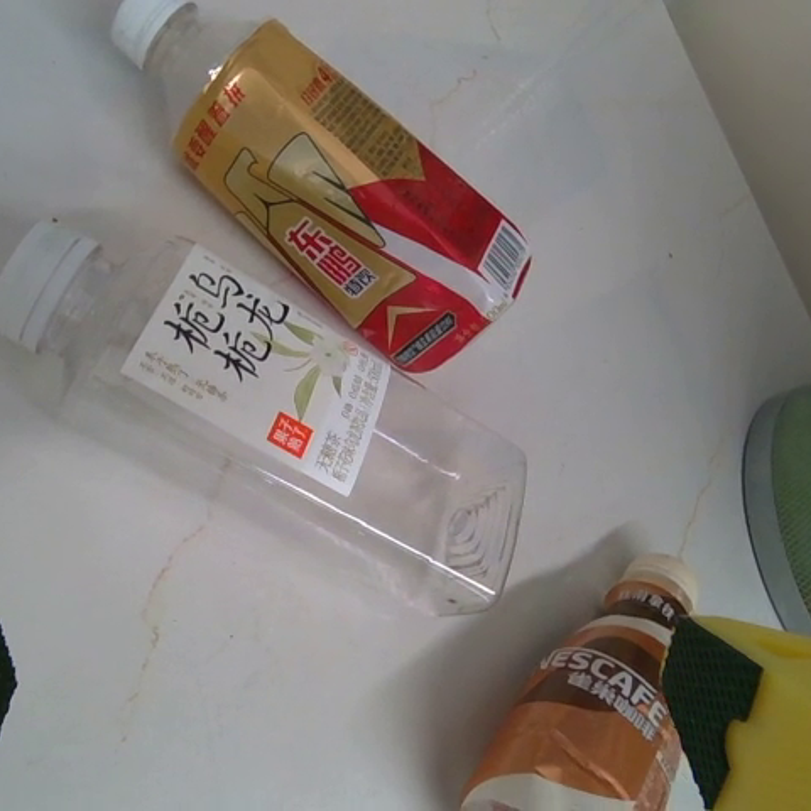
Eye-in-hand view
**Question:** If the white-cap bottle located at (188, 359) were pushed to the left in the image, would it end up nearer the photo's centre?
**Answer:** No.

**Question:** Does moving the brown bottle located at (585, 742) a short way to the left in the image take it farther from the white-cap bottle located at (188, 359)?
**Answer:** No.

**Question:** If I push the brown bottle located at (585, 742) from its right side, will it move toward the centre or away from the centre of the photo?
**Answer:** Toward the centre.

